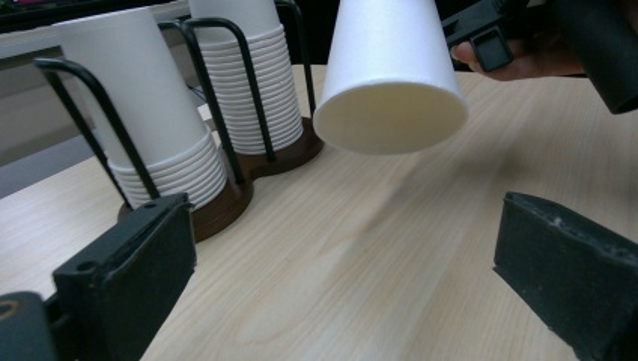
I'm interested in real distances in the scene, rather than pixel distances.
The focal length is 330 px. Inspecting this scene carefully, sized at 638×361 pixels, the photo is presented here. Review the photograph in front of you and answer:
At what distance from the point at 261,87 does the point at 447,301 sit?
20.4 centimetres

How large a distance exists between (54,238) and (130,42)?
0.178 metres

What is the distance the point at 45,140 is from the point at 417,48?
1512 millimetres

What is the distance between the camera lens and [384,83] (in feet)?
0.454

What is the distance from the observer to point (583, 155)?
0.252 m

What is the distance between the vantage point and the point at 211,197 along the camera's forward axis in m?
0.247

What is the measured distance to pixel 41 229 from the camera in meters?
0.272

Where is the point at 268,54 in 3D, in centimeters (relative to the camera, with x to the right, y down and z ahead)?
(-4.0, -10.0, 25.7)

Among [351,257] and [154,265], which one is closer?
[154,265]

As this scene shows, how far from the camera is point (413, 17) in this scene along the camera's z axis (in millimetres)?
156

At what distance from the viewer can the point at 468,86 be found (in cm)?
39.5

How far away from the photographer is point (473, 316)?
6.22 inches

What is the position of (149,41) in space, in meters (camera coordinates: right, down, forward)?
(-0.102, -0.084, 0.195)

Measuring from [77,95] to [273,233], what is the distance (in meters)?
1.406

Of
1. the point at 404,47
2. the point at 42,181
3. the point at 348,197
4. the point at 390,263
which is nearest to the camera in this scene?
the point at 404,47

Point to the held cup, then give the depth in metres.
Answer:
(387, 68), 0.140 metres

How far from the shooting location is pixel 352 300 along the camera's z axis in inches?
6.88

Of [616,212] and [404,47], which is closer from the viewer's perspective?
[404,47]
